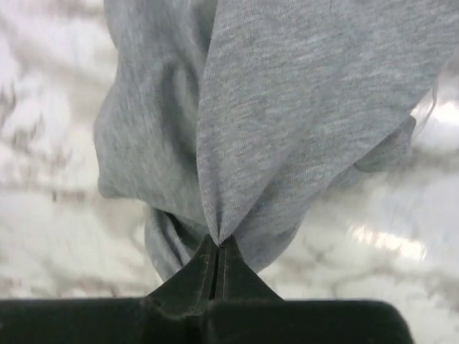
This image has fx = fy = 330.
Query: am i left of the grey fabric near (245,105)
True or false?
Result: True.
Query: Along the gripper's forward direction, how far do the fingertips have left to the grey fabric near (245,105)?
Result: Around 3.8 centimetres.
